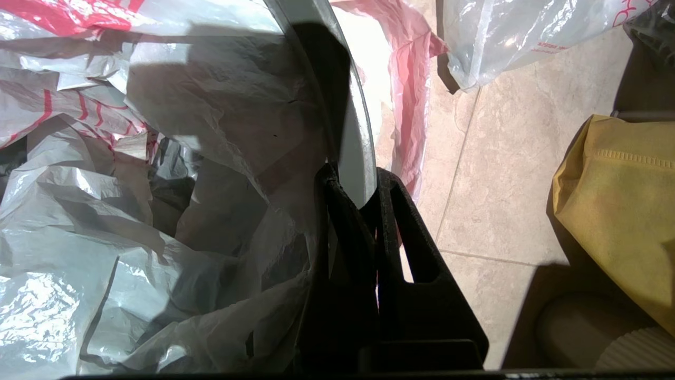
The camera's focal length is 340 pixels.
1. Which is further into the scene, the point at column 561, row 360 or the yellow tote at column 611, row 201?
point at column 561, row 360
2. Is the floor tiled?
Yes, it is.
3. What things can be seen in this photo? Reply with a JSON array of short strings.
["plastic bags", "black gripper", "curved light grey object", "yellow fabric item", "floor"]
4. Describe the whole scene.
A black gripper reaches over a pile of crumpled white, translucent plastic bags, some with red or pink markings, with a curved pale grey object at its fingertips. To the right is a beige tiled floor with a yellow fabric item on it and another plastic bag above. Strong light casts dark shadows across the scene.
